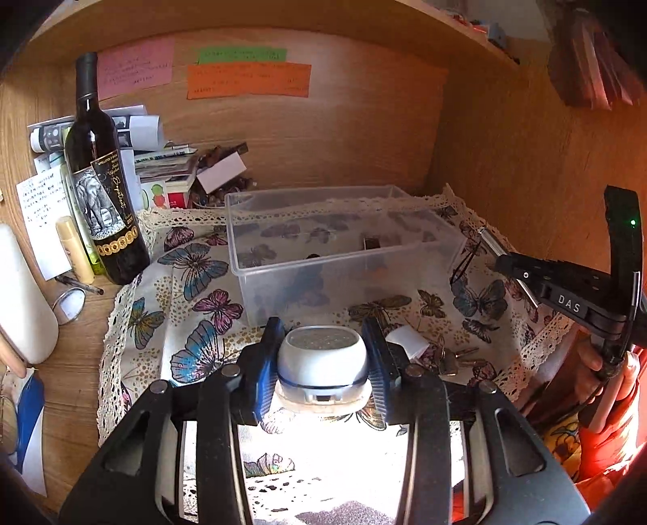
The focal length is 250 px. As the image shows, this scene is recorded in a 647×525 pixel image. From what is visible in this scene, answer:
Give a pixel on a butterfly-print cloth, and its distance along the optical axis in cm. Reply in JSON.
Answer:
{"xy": [194, 283], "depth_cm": 25.5}

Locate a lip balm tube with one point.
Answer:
(75, 250)

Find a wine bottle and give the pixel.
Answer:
[101, 182]

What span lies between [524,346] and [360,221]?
31.9cm

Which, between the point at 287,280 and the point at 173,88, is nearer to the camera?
the point at 287,280

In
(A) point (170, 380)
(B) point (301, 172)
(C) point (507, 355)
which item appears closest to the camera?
(A) point (170, 380)

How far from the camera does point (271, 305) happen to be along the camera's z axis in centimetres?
21.8

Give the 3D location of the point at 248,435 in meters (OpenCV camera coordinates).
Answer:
(-0.054, 0.126, 0.141)

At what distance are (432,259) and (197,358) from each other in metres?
0.264

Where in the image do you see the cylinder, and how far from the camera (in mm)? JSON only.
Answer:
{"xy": [491, 242], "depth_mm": 211}

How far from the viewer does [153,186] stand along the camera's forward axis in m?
0.262

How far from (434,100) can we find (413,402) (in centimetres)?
59.2

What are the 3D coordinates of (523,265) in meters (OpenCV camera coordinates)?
(0.181, 0.004, 0.172)

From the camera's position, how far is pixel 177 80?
26.7 cm

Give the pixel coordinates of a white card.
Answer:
(407, 341)

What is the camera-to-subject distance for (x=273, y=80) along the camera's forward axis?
0.329 metres

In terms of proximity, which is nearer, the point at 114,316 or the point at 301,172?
the point at 114,316

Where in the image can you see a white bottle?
(20, 299)

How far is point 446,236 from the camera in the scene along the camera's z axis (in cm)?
28.5

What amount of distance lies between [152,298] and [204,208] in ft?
0.504

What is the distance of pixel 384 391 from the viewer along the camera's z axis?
7.3cm

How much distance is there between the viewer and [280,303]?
8.67 inches

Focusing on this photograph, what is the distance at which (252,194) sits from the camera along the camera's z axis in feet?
1.013
